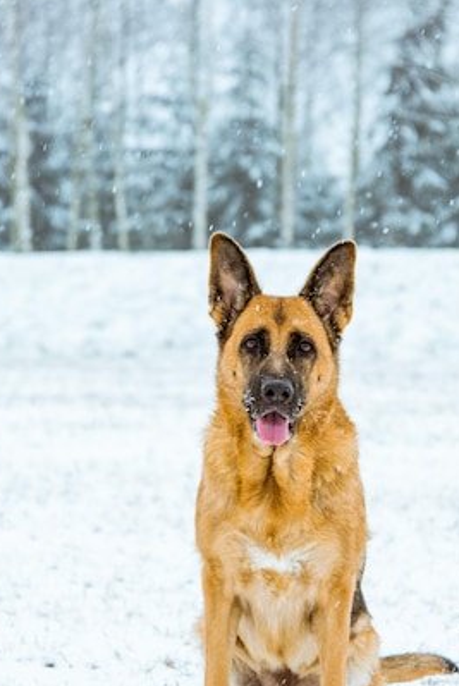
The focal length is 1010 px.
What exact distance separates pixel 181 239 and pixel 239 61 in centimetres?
694

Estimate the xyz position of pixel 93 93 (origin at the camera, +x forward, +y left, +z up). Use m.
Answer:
(27.20, 3.67, 6.74)

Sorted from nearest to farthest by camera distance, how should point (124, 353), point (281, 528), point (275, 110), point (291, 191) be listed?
point (281, 528)
point (124, 353)
point (291, 191)
point (275, 110)

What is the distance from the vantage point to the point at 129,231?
3635 cm

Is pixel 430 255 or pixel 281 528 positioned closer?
pixel 281 528

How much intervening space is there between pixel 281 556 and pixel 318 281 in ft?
4.05

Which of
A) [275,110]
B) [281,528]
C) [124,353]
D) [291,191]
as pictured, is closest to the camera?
[281,528]

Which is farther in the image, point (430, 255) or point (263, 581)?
point (430, 255)

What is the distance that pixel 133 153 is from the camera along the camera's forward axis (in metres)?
34.1

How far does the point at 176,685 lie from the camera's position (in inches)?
204

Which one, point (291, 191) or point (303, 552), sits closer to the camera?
point (303, 552)

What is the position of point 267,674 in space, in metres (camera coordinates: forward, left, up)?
(4.42, -0.17, -1.45)

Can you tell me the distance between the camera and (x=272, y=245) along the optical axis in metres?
32.9

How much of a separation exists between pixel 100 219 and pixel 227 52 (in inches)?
364

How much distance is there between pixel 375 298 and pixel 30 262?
7895mm

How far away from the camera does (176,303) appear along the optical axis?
2075 cm

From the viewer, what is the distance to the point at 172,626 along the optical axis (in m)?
6.18

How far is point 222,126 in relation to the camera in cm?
3286

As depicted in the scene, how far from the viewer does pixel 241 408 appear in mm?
4238

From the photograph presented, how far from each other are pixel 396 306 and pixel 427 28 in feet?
37.9

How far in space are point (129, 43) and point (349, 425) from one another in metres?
24.9

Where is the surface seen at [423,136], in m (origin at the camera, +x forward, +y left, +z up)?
(30.64, -5.95, 6.32)

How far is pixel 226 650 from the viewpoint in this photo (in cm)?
411
